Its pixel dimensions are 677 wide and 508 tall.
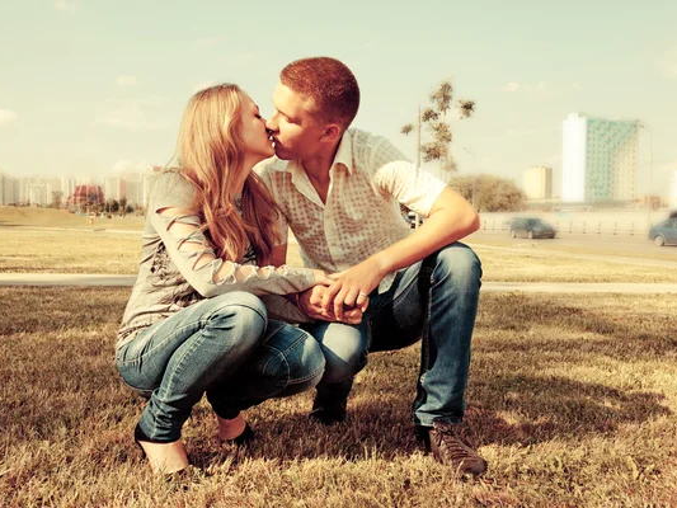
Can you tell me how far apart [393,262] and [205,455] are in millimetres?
1056

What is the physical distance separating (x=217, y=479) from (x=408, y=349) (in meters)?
2.66

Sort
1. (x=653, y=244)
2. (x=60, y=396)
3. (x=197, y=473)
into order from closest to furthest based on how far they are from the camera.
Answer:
(x=197, y=473) < (x=60, y=396) < (x=653, y=244)

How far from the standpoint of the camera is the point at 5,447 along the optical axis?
2568 millimetres

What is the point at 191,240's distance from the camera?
2.35 m

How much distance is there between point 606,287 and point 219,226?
8.65 metres

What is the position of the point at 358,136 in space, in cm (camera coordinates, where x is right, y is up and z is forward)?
(9, 52, 291)

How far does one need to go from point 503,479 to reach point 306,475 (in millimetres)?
716

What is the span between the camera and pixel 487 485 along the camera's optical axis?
232 cm

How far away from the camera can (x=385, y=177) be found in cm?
280

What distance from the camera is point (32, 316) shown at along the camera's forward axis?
5934 mm

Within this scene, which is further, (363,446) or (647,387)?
(647,387)

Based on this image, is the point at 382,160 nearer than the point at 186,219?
No

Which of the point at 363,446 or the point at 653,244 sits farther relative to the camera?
the point at 653,244

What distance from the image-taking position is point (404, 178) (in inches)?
109

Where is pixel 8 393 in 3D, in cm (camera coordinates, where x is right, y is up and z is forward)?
(-166, -70, 337)

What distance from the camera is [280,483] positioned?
230 cm

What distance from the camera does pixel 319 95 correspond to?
2.65 m

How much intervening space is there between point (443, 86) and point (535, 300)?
25147 mm

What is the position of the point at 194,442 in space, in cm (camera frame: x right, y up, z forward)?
(-59, -78, 274)

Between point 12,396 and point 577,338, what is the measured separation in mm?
4176

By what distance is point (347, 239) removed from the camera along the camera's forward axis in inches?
115

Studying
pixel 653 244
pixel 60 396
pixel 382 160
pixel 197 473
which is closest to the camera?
pixel 197 473
